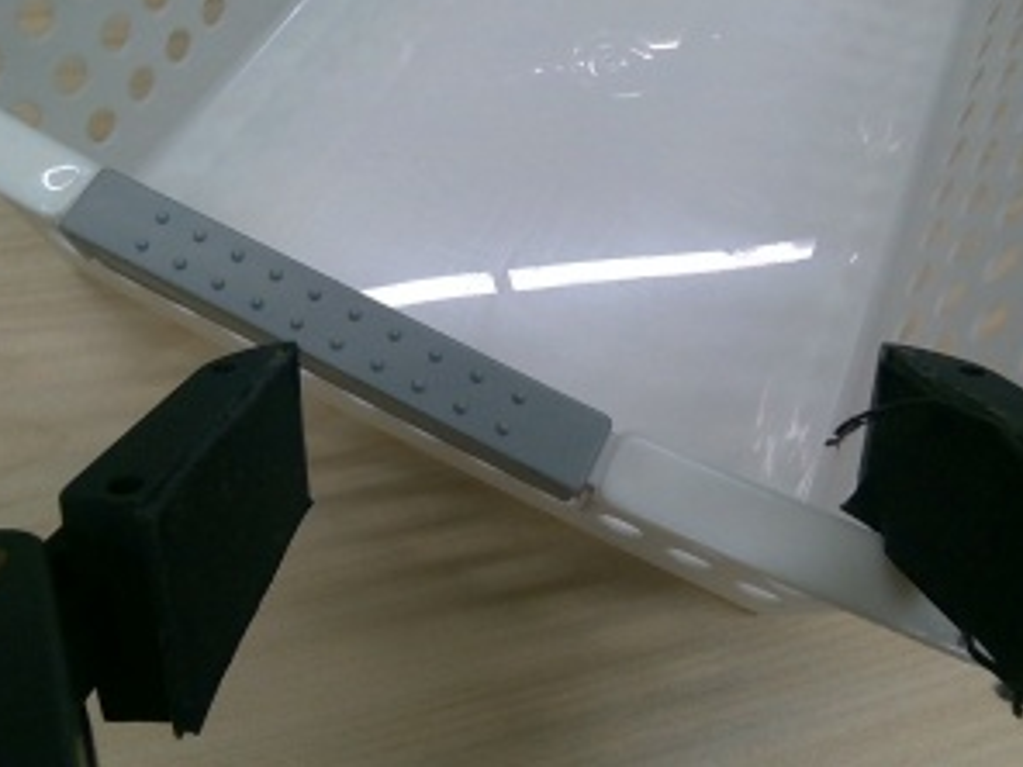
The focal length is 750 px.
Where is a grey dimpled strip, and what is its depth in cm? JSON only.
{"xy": [413, 371], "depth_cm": 10.4}
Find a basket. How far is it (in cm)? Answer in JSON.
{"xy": [651, 171], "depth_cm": 21.7}
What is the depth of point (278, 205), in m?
0.200
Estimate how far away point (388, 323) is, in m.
0.100
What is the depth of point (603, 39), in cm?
23.7
